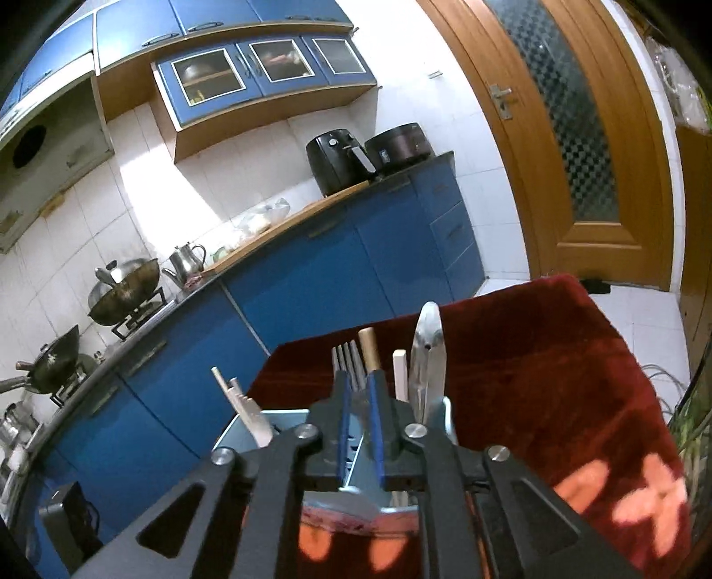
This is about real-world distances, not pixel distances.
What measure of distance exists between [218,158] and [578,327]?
1.38 m

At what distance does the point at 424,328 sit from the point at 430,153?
139.2cm

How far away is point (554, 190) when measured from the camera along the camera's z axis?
3.072ft

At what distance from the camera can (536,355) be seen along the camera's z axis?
0.838 feet

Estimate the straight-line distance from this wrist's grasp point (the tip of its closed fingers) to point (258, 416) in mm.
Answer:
127

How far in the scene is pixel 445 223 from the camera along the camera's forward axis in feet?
4.04

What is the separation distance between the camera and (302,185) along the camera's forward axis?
4.225 ft

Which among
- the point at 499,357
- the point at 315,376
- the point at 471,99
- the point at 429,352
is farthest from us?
the point at 471,99

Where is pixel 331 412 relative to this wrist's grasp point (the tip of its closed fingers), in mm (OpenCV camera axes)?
(-10, 0, -38)

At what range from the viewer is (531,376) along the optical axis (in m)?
0.24

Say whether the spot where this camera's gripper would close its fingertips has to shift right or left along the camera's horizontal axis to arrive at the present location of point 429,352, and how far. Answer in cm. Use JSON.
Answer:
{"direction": "right", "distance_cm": 4.1}

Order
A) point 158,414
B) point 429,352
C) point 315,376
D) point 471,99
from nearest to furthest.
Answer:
point 429,352, point 315,376, point 158,414, point 471,99

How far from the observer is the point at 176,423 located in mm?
584

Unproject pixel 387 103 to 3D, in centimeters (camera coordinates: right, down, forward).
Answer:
(17.4, -116.5, 121.8)

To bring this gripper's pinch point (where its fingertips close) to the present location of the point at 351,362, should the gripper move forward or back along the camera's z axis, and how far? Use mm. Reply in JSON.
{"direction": "forward", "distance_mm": 65}

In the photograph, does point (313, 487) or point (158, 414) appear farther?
point (158, 414)

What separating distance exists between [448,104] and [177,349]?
1507 mm

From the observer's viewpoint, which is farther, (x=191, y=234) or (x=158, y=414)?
(x=191, y=234)

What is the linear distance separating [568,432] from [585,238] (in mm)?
1269

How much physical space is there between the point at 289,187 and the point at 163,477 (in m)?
1.34

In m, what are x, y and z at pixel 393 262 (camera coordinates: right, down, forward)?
(0.140, -0.177, 1.028)

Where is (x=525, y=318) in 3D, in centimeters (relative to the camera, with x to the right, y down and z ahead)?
(22.1, 1.2, 30.9)

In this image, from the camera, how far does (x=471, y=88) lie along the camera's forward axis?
0.88 m

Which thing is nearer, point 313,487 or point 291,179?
point 313,487

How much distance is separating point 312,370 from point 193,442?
51.6 cm

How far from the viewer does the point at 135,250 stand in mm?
839

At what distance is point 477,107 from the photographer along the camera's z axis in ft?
3.07
